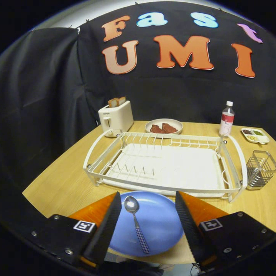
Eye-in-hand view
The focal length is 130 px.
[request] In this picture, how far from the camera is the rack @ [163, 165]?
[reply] Looks like 396 mm.
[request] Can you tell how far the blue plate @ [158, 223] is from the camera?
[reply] I'd estimate 203 mm.
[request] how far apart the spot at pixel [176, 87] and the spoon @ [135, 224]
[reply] My estimate is 790 mm.
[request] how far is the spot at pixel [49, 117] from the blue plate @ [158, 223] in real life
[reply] The distance is about 863 mm.
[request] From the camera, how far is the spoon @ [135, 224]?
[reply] Roughly 206 mm from the viewpoint.
